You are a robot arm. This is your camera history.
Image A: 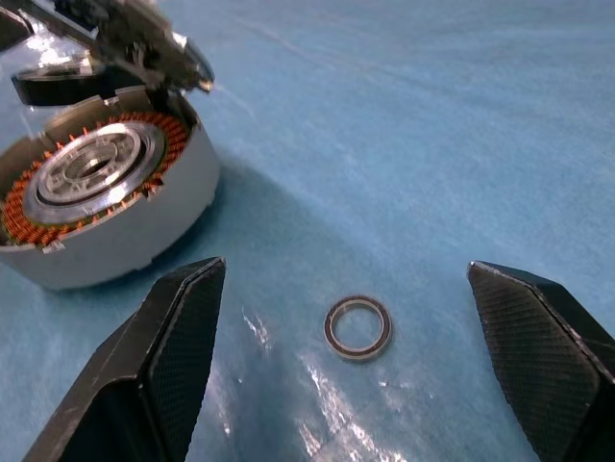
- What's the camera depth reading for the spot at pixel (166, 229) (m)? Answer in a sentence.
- In this image, the depth of the spot at pixel (166, 229) is roughly 0.136 meters.
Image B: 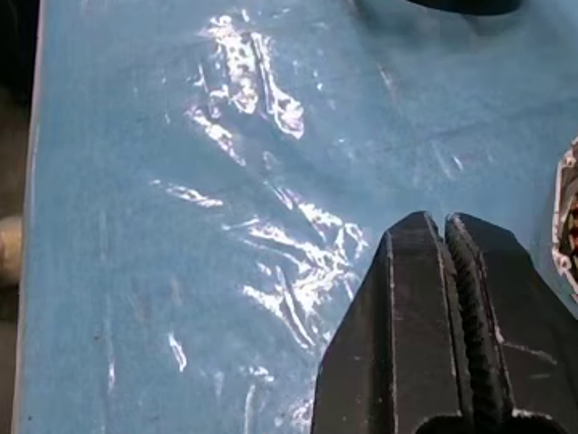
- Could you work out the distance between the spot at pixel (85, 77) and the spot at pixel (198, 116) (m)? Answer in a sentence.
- The Euclidean distance from the spot at pixel (85, 77) to the spot at pixel (198, 116) measures 0.052 meters.
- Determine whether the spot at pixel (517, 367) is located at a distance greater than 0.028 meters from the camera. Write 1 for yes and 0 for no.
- 1
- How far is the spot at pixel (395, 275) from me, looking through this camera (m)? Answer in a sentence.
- The camera sees the spot at pixel (395, 275) at a depth of 0.077 meters.
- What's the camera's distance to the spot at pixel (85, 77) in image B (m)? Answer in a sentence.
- The range from the camera to the spot at pixel (85, 77) in image B is 0.253 meters.
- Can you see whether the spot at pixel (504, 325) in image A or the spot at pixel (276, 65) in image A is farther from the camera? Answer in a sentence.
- Of the spot at pixel (504, 325) in image A and the spot at pixel (276, 65) in image A, the camera is farther from the spot at pixel (276, 65) in image A.
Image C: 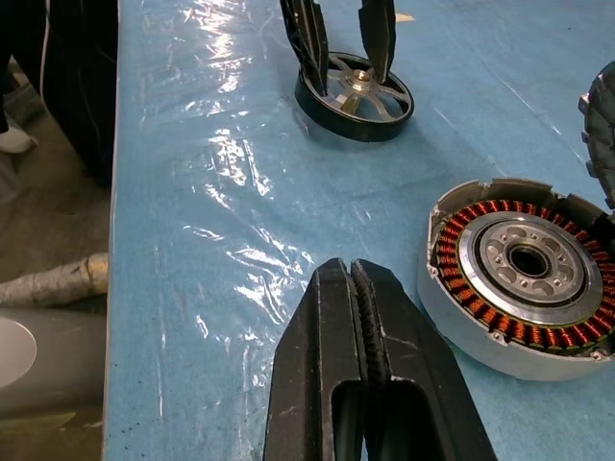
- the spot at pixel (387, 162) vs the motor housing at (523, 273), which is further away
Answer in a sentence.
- In this photo, of the spot at pixel (387, 162) and the motor housing at (523, 273), the more distant one is the spot at pixel (387, 162).
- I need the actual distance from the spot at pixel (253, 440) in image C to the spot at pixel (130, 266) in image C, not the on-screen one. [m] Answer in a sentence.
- The distance separating the spot at pixel (253, 440) in image C and the spot at pixel (130, 266) in image C is roughly 0.107 meters.
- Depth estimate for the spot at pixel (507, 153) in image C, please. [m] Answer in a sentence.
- Relative to the camera, the spot at pixel (507, 153) in image C sits at a depth of 0.255 meters.
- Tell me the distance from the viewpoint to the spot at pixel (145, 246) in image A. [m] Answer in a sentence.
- The spot at pixel (145, 246) in image A has a depth from the camera of 0.134 meters.
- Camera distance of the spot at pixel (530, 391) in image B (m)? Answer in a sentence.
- The distance between the lens and the spot at pixel (530, 391) in image B is 0.061 meters.
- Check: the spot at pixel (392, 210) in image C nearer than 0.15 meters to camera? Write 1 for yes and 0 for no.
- 0
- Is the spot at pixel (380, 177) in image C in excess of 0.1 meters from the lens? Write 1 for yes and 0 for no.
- 1
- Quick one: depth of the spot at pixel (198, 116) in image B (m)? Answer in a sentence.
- From the lens, the spot at pixel (198, 116) in image B is about 0.235 meters away.
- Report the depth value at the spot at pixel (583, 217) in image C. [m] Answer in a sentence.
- Relative to the camera, the spot at pixel (583, 217) in image C sits at a depth of 0.179 meters.
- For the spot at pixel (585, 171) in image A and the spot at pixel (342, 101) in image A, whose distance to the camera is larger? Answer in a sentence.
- Of the spot at pixel (585, 171) in image A and the spot at pixel (342, 101) in image A, the one with the larger depth is the spot at pixel (342, 101) in image A.
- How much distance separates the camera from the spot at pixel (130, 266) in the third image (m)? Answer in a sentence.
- The distance between the lens and the spot at pixel (130, 266) in the third image is 0.197 meters.
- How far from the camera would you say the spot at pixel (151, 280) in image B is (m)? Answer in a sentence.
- The spot at pixel (151, 280) in image B is at a depth of 0.198 meters.
